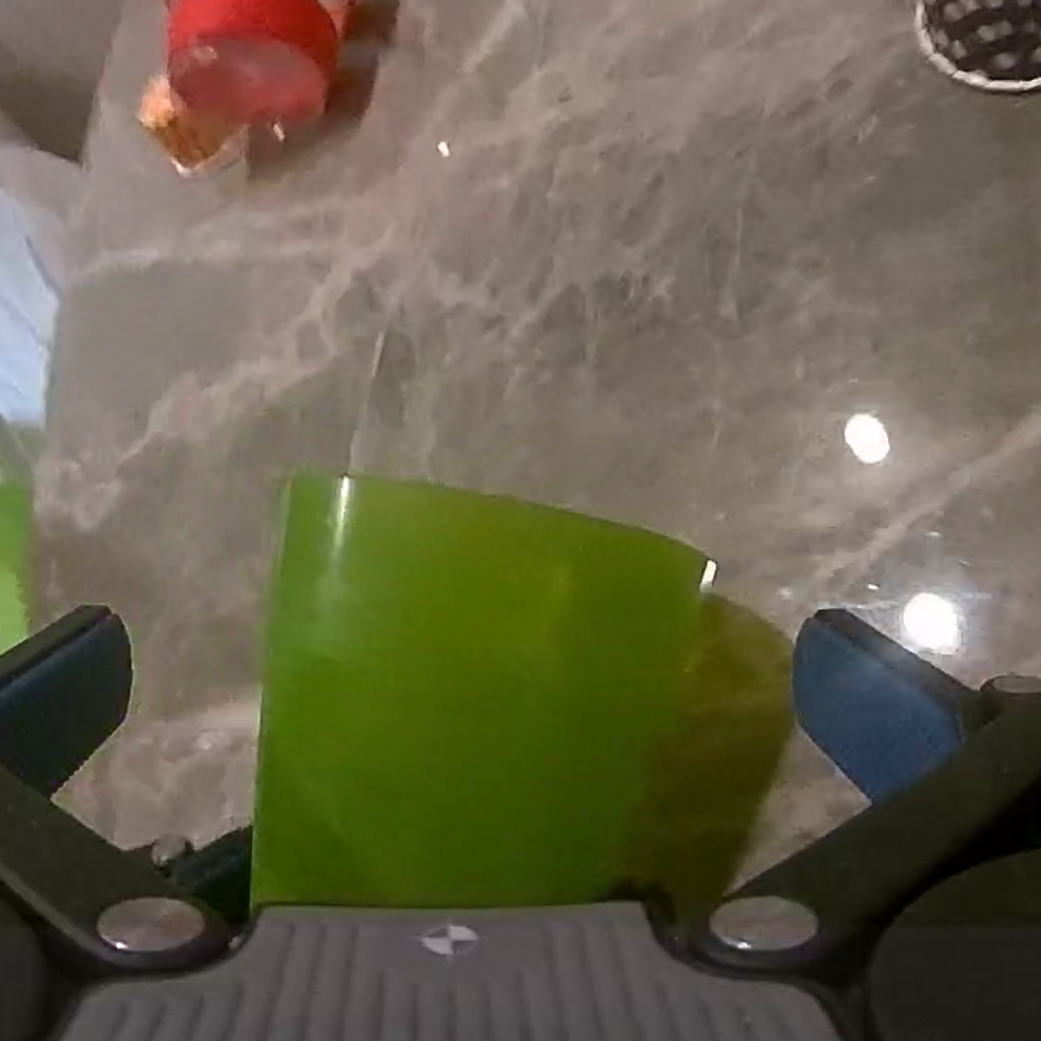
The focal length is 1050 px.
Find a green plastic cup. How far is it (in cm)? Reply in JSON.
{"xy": [472, 664], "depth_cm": 12.4}
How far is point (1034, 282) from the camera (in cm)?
17.6
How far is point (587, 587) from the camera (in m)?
0.129
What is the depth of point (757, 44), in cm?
24.5
